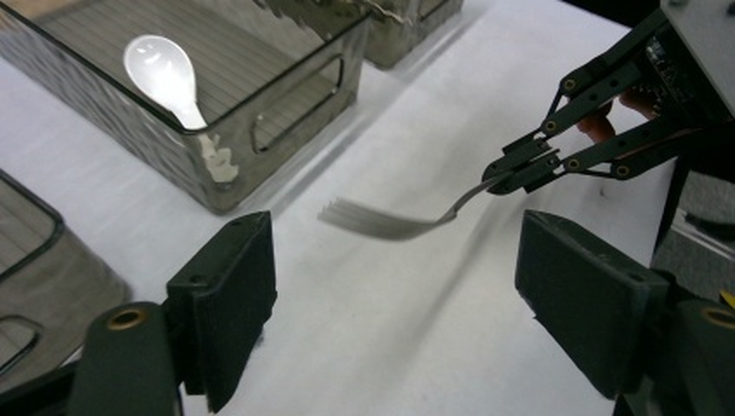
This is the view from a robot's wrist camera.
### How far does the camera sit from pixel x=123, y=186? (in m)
0.236 m.

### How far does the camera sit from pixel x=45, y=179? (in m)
0.232 m.

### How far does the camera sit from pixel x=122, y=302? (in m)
0.195 m.

